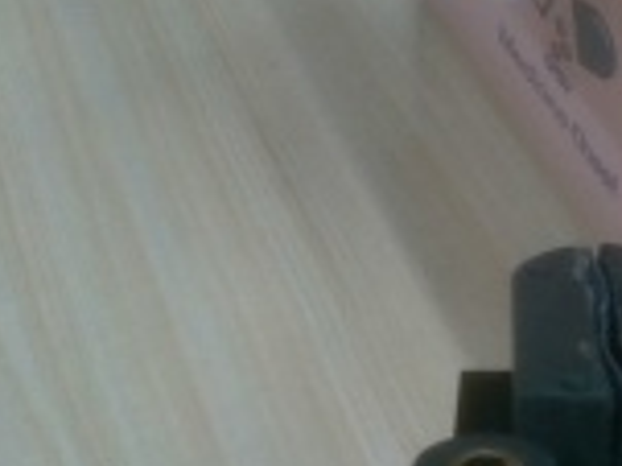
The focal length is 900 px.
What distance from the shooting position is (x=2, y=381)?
0.755 ft

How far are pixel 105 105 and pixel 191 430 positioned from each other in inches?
4.26

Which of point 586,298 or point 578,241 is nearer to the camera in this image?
point 586,298

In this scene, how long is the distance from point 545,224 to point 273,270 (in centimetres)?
7.1

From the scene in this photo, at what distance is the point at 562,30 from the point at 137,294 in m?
0.123

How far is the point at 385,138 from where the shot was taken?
0.253 metres

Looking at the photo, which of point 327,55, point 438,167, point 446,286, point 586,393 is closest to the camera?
point 586,393

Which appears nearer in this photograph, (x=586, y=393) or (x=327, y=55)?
(x=586, y=393)

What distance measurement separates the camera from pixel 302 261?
0.770 ft

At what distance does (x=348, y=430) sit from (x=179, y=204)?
0.268 feet

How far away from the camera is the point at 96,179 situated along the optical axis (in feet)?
0.858

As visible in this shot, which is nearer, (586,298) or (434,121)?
(586,298)

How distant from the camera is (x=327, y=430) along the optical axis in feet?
0.679

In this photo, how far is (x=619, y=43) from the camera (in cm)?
15.9

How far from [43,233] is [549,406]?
199 millimetres

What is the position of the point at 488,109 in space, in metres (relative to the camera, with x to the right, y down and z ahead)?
(0.051, -0.035, 0.253)

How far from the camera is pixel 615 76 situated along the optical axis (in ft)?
0.548

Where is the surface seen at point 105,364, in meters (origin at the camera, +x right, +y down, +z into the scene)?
(-0.047, 0.032, 0.228)

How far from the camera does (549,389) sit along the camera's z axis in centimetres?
7.7

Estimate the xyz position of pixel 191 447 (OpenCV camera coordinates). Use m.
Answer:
(-0.026, 0.048, 0.211)

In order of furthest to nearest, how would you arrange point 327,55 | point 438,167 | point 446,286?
point 327,55 > point 438,167 > point 446,286

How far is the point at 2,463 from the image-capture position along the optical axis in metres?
0.218

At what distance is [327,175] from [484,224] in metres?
0.046
